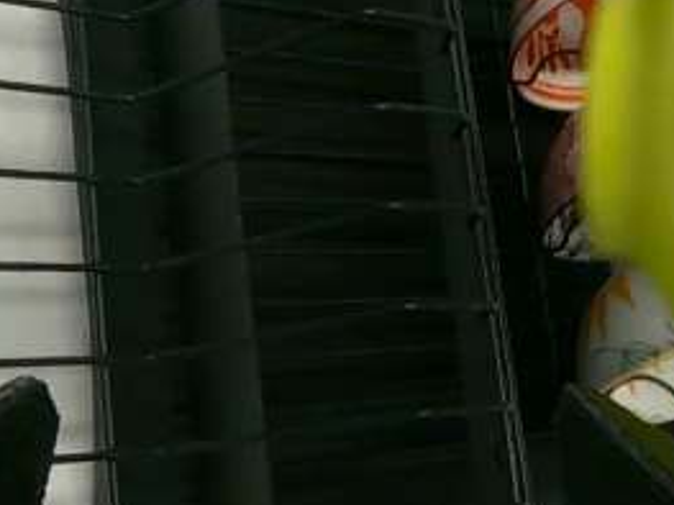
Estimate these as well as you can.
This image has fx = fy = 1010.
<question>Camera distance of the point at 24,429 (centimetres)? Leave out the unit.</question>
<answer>13.3</answer>
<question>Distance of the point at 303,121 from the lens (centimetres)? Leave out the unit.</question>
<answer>38.9</answer>
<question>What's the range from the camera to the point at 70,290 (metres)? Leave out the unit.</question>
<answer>0.352</answer>
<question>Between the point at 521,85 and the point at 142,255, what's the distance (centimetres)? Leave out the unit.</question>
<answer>19.2</answer>
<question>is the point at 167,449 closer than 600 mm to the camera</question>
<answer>Yes</answer>
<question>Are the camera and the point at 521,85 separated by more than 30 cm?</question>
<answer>Yes</answer>
